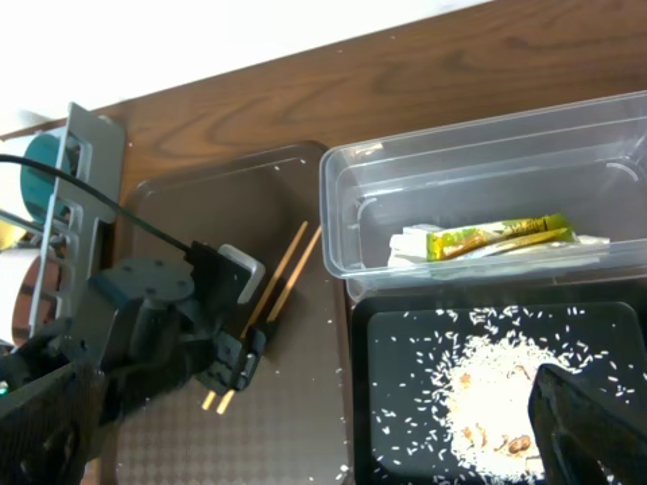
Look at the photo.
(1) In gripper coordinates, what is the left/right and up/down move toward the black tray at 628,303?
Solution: right by 28.9 cm; down by 14.5 cm
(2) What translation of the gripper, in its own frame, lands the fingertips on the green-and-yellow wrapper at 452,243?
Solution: right by 13.8 cm; down by 10.9 cm; forward by 31.7 cm
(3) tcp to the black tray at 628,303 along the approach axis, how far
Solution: 26.5 cm
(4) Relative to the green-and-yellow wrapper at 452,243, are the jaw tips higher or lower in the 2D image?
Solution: lower
